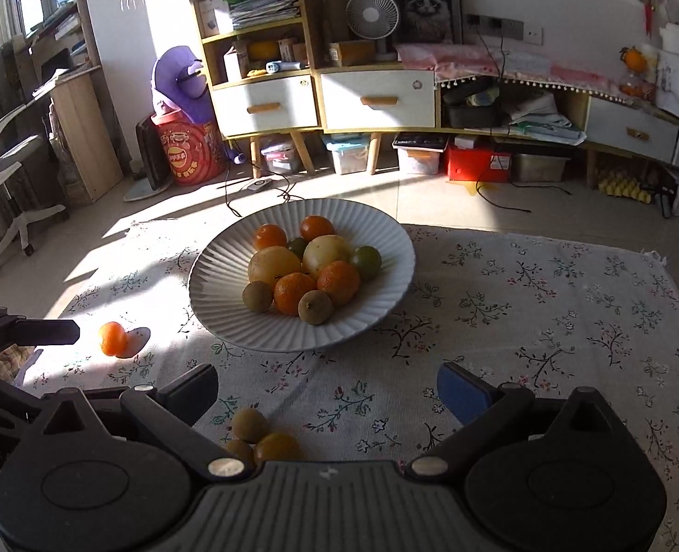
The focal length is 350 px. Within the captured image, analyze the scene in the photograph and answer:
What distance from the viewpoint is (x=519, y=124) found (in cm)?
91.2

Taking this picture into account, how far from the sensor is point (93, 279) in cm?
37.5

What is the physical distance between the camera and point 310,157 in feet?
3.910

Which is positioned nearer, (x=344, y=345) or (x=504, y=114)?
(x=344, y=345)

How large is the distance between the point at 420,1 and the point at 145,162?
1207 millimetres

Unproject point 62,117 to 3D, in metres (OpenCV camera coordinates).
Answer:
(-1.294, -0.768, 1.110)

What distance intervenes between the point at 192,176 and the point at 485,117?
1113 mm

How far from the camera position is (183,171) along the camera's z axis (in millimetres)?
1272

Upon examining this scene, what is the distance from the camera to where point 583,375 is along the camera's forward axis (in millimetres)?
218

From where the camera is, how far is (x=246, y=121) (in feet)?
3.516

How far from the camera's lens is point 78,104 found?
118.5 centimetres

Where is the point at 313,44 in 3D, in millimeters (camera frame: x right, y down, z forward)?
(-74, -709, 888)

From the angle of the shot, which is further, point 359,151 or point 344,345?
point 359,151

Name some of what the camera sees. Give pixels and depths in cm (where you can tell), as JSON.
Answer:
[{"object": "swivel chair", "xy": [2, 160]}, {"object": "flowered cloth", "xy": [538, 305], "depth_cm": 27.9}, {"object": "white ribbed plate", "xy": [219, 295], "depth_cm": 29.3}, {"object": "loose orange", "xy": [114, 338], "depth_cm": 27.2}]

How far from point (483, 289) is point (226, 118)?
42.72 inches

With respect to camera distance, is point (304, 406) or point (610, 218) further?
point (610, 218)

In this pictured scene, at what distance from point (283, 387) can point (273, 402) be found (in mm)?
14

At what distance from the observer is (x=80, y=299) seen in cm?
34.6
